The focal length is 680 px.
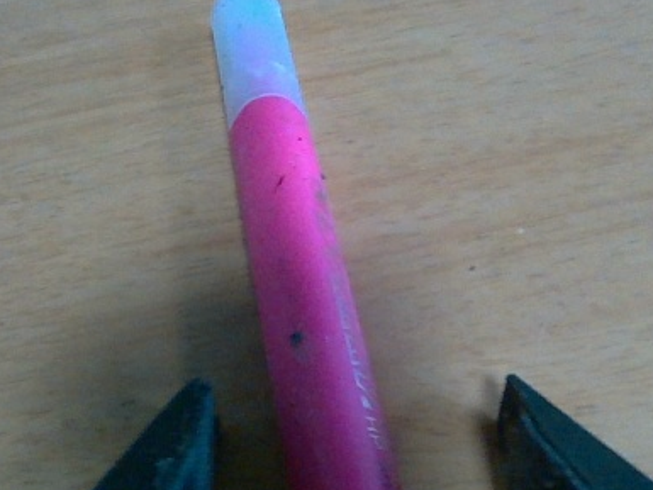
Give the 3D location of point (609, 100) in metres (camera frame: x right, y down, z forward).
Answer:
(0.058, -0.030, 0.144)

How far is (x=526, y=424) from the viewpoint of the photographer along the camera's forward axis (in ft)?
0.285

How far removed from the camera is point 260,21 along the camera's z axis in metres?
0.135

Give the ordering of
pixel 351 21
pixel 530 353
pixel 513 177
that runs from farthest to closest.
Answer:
pixel 351 21, pixel 513 177, pixel 530 353

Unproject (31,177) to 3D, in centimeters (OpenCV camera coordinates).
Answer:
(-6.0, -1.4, 13.4)

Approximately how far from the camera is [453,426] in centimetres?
10.6

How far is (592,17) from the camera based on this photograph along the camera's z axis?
0.523 ft

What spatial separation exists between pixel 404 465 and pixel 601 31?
10.9cm

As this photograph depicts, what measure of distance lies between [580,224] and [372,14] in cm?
7.0

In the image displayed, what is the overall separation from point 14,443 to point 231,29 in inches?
3.43

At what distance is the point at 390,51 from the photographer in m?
0.153

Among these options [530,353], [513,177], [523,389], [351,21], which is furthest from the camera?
[351,21]

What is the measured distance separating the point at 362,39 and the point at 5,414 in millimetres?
107

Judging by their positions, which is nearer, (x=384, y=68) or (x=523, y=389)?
(x=523, y=389)

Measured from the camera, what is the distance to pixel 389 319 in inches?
4.56

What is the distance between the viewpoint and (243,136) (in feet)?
0.403

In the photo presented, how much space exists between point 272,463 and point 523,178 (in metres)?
0.072

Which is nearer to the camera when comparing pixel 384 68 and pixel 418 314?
pixel 418 314

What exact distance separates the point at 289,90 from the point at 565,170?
55 millimetres

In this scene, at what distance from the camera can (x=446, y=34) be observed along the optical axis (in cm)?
15.6

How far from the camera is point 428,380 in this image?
0.361 ft

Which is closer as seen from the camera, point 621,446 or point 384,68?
point 621,446

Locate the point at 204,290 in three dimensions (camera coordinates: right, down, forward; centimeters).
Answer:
(-2.2, 0.8, 12.0)
